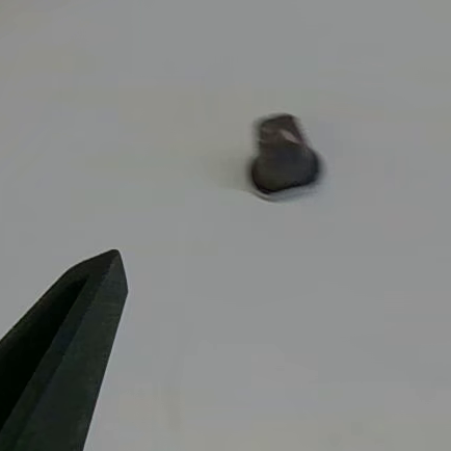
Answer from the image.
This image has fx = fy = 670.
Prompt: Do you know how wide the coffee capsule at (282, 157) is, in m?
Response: Best guess: 0.027 m.

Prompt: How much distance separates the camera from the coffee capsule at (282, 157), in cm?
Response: I'd estimate 28.1 cm.

